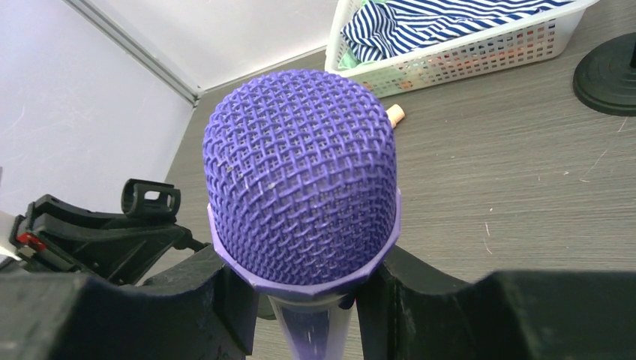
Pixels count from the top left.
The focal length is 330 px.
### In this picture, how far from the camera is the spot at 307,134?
The spot at 307,134 is at a depth of 0.069 m.

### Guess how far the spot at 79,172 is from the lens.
The spot at 79,172 sits 0.722 m from the camera.

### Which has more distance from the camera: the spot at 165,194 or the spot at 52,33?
As for the spot at 52,33 and the spot at 165,194, the farther away is the spot at 52,33.

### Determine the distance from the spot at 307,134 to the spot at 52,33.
The spot at 307,134 and the spot at 52,33 are 0.911 m apart.

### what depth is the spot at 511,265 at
The distance between the camera and the spot at 511,265 comes out to 0.346 m.

